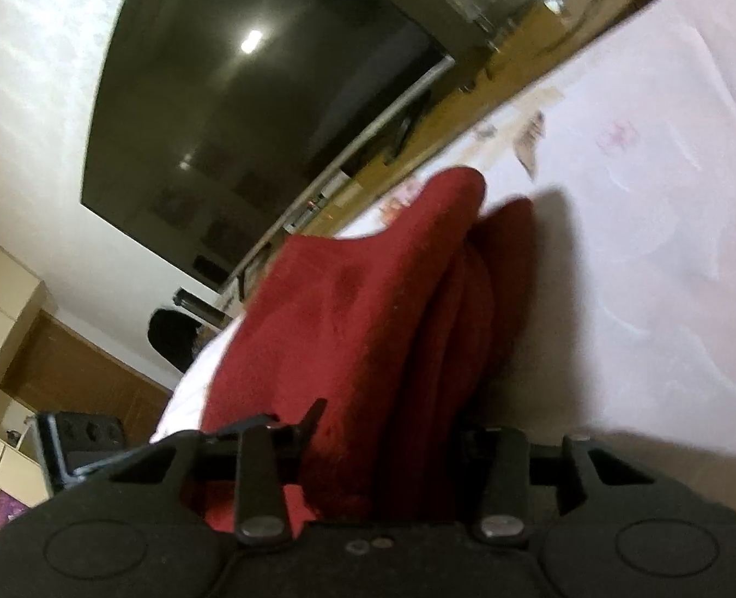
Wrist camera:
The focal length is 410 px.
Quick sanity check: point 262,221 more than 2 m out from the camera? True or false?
False.
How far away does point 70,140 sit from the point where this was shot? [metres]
1.302
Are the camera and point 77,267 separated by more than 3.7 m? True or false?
False.
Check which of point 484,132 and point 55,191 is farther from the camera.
point 55,191
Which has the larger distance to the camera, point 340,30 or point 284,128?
point 284,128
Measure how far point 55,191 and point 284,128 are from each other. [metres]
1.590
